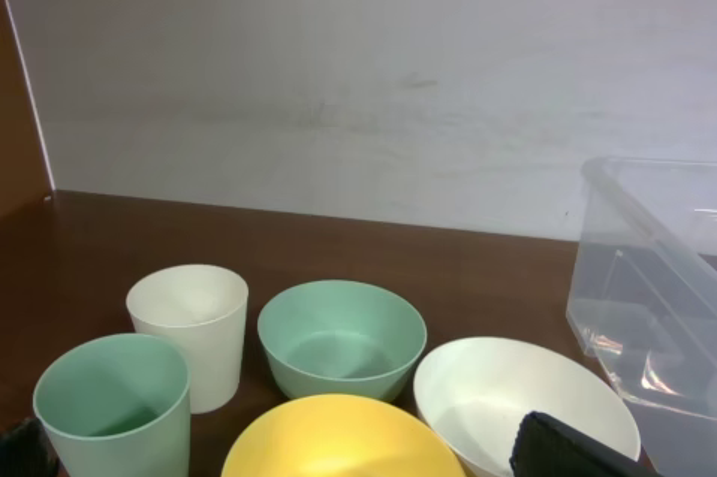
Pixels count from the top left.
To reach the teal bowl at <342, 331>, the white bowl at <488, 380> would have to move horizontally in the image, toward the left.
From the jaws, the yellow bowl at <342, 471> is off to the right as seen in the photo.
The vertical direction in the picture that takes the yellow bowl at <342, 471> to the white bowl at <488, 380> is up.
